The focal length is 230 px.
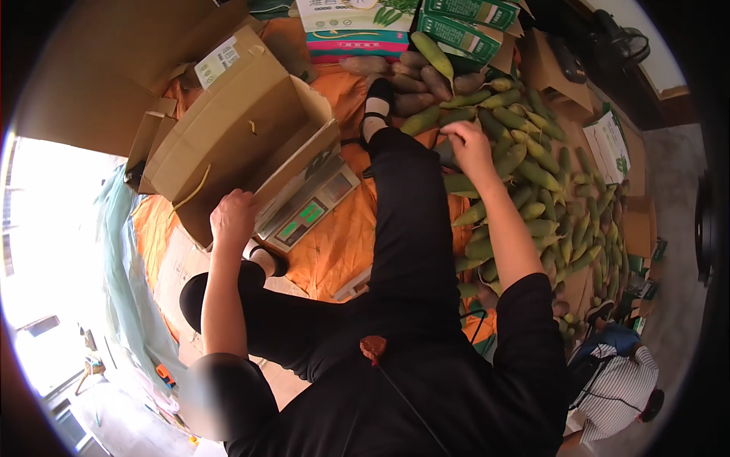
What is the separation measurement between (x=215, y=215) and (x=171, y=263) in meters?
0.73

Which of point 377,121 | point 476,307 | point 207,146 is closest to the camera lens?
point 207,146

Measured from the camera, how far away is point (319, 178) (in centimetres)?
63.6

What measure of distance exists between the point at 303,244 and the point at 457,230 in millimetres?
538

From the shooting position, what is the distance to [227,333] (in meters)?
0.28

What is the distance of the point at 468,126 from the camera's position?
34.9 centimetres

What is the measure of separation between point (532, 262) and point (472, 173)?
0.17 m

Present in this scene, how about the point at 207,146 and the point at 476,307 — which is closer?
the point at 207,146

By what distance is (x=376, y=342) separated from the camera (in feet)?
0.94

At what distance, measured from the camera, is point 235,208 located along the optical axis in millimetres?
334

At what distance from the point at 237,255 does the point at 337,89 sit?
64.1 cm

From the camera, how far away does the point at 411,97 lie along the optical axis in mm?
678

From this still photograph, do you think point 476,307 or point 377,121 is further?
point 476,307

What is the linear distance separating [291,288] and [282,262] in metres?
0.11

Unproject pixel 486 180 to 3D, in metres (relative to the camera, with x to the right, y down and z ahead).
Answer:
(0.206, -0.075, 0.332)

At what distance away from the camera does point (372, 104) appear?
0.62 meters

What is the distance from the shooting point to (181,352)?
79.4cm

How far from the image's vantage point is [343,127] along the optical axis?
29.07 inches

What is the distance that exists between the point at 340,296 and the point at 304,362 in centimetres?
35.3

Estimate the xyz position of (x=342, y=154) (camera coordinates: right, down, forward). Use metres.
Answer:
(-0.051, -0.236, 0.732)

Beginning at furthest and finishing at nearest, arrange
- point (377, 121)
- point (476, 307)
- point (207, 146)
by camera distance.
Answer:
point (476, 307) → point (377, 121) → point (207, 146)

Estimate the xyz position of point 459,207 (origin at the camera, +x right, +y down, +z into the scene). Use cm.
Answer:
(35.1, -7.0, 76.2)
